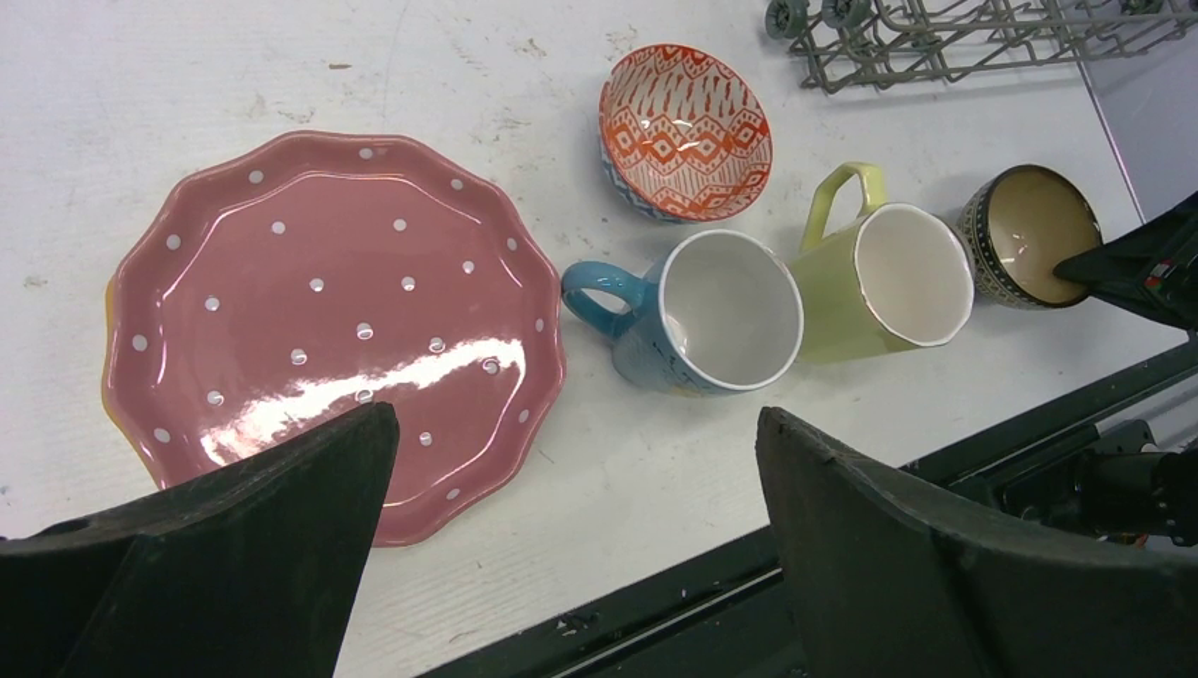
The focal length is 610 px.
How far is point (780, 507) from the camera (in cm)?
12.8
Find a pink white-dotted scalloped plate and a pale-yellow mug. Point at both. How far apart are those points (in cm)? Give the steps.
Pink white-dotted scalloped plate: at (335, 281), depth ≈ 29.2 cm
Pale-yellow mug: at (883, 278), depth ≈ 36.6 cm
Difference in the image plane ≈ 29.8 cm
Depth difference = 36.6 - 29.2 = 7.4 cm
Total distance = √(difference in the image plane² + depth difference²) = √(29.8² + 7.4²) = 30.7 cm
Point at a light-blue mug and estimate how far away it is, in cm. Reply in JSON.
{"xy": [705, 335], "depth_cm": 37.6}
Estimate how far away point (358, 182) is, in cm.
30.1
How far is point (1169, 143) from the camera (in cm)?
63.2
